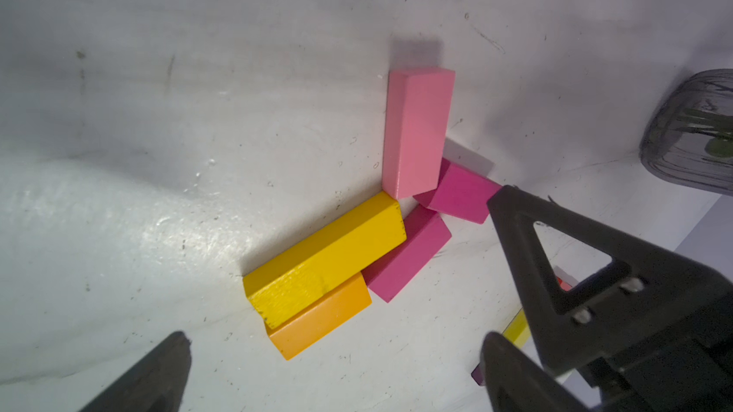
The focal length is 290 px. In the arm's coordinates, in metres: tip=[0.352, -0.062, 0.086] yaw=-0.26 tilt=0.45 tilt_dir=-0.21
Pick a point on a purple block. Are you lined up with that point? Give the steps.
Purple block: at (463, 192)
Where the gripper would land: (282, 233)
Offset right in the picture ≈ 0.107 m
Offset up in the picture ≈ 0.006 m
Picture right, in the arm's axes = (cos(yaw), sin(yaw)) = (cos(-0.26), sin(-0.26)) = (0.966, -0.257)
Picture up, in the arm's axes = (-sin(yaw), cos(yaw)) = (0.257, 0.966)
Move = offset right × picture right + offset up × picture up = 0.107 × (0.966, -0.257) + 0.006 × (0.257, 0.966) = (0.105, -0.022) m
Target = tip + move = (0.352, -0.062) + (0.105, -0.022) = (0.457, -0.084) m
Length of the move = √(0.105² + (-0.022)²) = 0.107 m
Lined up (within 0.02 m)? 0.107 ≥ 0.02, so no
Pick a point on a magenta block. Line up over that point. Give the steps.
Magenta block: at (393, 270)
Where the gripper would land: (282, 233)
Offset right in the picture ≈ 0.063 m
Offset up in the picture ≈ -0.036 m
Picture right, in the arm's axes = (cos(yaw), sin(yaw)) = (cos(-0.26), sin(-0.26)) = (0.966, -0.257)
Picture up, in the arm's axes = (-sin(yaw), cos(yaw)) = (0.257, 0.966)
Move = offset right × picture right + offset up × picture up = 0.063 × (0.966, -0.257) + (-0.036) × (0.257, 0.966) = (0.052, -0.051) m
Target = tip + move = (0.352, -0.062) + (0.052, -0.051) = (0.404, -0.113) m
Length of the move = √(0.052² + (-0.051)²) = 0.073 m
Lined up already (within 0.02 m)? 0.073 ≥ 0.02, so no
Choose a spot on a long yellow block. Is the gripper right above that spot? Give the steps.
Long yellow block: at (324, 259)
Where the gripper would land: (282, 233)
Offset right in the picture ≈ 0.018 m
Offset up in the picture ≈ -0.012 m
Picture right, in the arm's axes = (cos(yaw), sin(yaw)) = (cos(-0.26), sin(-0.26)) = (0.966, -0.257)
Picture up, in the arm's axes = (-sin(yaw), cos(yaw)) = (0.257, 0.966)
Move = offset right × picture right + offset up × picture up = 0.018 × (0.966, -0.257) + (-0.012) × (0.257, 0.966) = (0.014, -0.016) m
Target = tip + move = (0.352, -0.062) + (0.014, -0.016) = (0.366, -0.078) m
Length of the move = √(0.014² + (-0.016)²) = 0.021 m
Lined up (within 0.02 m)? 0.021 ≥ 0.02, so no
